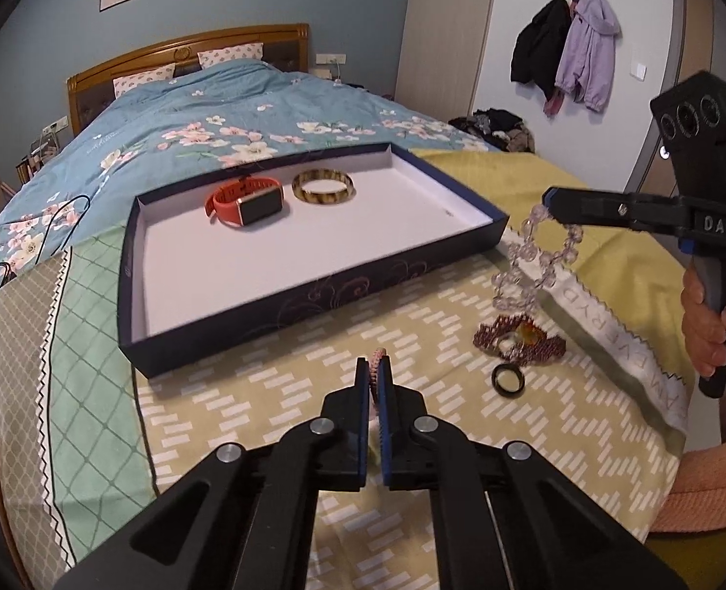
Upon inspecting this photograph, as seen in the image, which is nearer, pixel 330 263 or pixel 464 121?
pixel 330 263

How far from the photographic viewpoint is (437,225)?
0.877ft

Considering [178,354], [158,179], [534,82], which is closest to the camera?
[178,354]

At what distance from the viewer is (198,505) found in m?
0.050

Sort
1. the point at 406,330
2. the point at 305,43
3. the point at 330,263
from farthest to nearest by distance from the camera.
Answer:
1. the point at 305,43
2. the point at 330,263
3. the point at 406,330

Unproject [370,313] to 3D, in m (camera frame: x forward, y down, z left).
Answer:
(0.190, 0.012, -0.004)

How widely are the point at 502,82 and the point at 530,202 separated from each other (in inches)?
69.26

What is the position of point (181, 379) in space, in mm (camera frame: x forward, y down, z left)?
(142, 47, 102)

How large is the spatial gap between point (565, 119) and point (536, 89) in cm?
26.7

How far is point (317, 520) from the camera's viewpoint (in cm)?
10.3

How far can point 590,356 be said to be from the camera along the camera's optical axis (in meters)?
0.174

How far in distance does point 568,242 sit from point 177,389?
0.226 meters

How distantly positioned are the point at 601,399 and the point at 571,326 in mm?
65

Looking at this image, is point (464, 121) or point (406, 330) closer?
point (406, 330)

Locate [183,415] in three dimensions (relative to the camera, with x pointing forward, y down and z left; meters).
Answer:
(0.128, 0.063, 0.094)

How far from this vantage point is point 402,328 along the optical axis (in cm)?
18.4

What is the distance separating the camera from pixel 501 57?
1.308m

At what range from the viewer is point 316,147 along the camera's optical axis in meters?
0.578

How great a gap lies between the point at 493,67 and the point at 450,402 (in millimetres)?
2131

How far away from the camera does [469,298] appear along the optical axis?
0.206 metres

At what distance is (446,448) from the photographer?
6.8cm

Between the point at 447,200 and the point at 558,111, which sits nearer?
the point at 447,200

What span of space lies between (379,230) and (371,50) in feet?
8.445
